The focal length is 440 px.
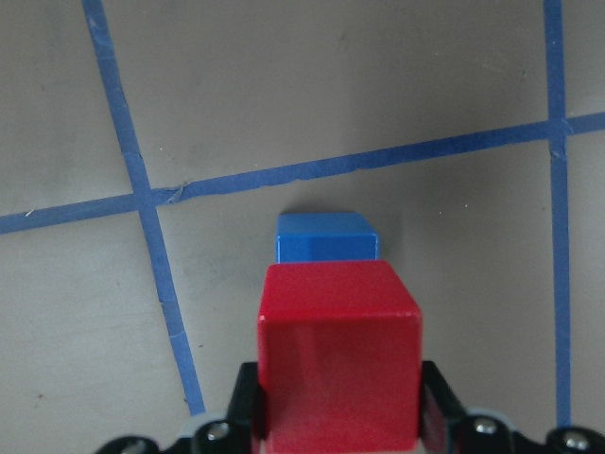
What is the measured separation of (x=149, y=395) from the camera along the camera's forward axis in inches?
10.83

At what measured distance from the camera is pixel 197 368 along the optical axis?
0.893 ft

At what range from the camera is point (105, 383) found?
272mm

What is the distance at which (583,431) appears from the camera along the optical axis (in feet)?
0.333

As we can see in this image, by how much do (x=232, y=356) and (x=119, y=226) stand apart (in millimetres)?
102

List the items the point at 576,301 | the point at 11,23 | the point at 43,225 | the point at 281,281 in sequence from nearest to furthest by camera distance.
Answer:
the point at 281,281
the point at 11,23
the point at 43,225
the point at 576,301

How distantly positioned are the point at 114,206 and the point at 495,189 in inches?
8.53

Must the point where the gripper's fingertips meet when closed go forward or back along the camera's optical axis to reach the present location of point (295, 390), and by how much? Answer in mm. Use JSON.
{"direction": "back", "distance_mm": 25}

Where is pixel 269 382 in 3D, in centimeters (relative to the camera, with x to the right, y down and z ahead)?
(-1.1, 4.8, 13.5)

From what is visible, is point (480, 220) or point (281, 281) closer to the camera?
point (281, 281)

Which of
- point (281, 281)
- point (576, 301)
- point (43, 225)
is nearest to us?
point (281, 281)

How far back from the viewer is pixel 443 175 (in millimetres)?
250

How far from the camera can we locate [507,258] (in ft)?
0.864

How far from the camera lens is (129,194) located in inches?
9.66

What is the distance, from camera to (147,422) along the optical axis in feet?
0.917

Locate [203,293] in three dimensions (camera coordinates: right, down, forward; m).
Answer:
(-0.060, 0.040, 0.261)

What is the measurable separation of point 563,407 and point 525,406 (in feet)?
0.089

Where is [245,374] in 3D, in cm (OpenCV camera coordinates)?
(-2.0, 4.9, 14.5)

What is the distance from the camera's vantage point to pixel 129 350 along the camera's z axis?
0.268 metres

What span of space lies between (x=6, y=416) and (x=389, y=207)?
0.892 ft

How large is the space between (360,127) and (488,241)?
0.335 ft

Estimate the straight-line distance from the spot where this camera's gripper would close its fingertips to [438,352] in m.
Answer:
0.138

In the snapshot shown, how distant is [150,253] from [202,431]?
0.529ft

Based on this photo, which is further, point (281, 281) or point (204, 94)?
point (204, 94)

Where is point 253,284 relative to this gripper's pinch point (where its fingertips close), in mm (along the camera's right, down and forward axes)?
(-42, -24, 101)

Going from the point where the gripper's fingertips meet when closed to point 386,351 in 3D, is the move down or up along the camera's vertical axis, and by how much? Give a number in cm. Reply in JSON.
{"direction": "up", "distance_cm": 2.0}
